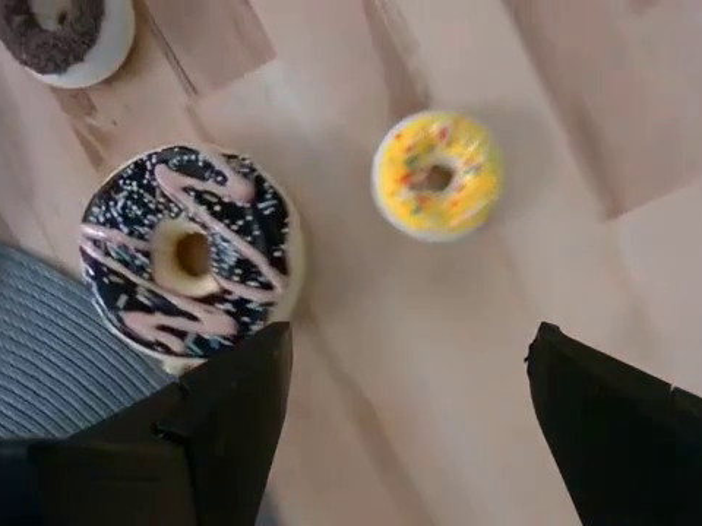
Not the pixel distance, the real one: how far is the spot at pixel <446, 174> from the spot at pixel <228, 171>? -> 7.7 cm.
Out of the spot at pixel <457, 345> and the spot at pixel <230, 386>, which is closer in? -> The spot at pixel <230, 386>.
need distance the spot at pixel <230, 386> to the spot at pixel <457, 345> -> 13.9 cm.
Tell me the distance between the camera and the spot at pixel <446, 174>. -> 17.1 cm.
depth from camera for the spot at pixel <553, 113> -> 18.5 cm.
